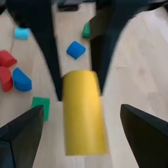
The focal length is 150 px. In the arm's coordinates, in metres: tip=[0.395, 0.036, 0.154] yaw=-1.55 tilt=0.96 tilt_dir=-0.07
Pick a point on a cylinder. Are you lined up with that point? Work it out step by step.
Cylinder: at (83, 112)
Spot straight below the gripper: (81, 110)
Offset right in the picture ≈ 0.001 m
Offset up in the picture ≈ -0.003 m
Picture right, in the arm's axes = (cos(yaw), sin(yaw)) = (cos(-1.55), sin(-1.55)) = (0.021, -1.000)
Picture up, in the arm's axes = (-sin(yaw), cos(yaw)) = (1.000, 0.021)
Move = offset right × picture right + offset up × picture up = 0.001 × (0.021, -1.000) + (-0.003) × (1.000, 0.021) = (-0.003, -0.001) m
Goal = tip + move = (0.395, 0.036) + (-0.003, -0.001) = (0.392, 0.035) m
Distance to move = √((-0.003)² + (-0.001)²) = 0.003 m
Lined up (within 0.02 m)? 0.003 < 0.02, so yes
